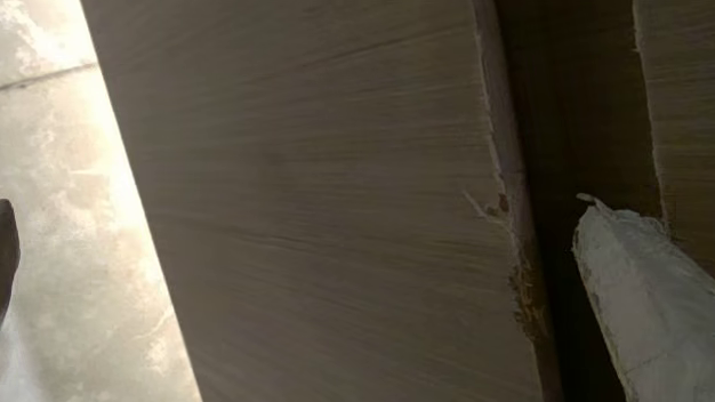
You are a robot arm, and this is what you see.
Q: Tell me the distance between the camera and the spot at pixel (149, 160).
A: Approx. 33.0 cm.
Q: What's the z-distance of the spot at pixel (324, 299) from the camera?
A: Approx. 22.8 cm.
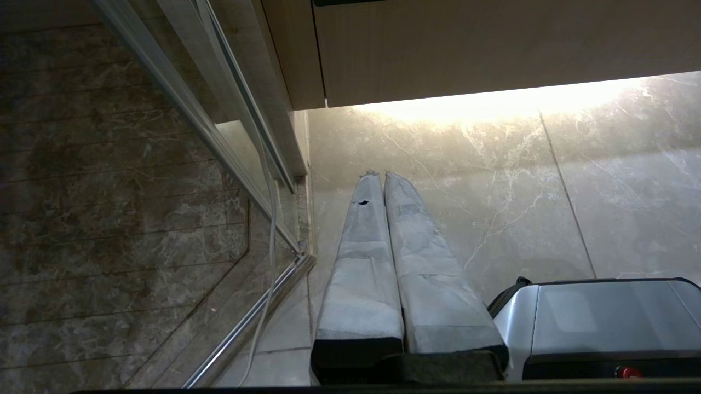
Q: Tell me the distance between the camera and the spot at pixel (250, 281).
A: Approx. 70.0 cm.
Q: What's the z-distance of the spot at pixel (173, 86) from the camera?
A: Approx. 23.1 cm.
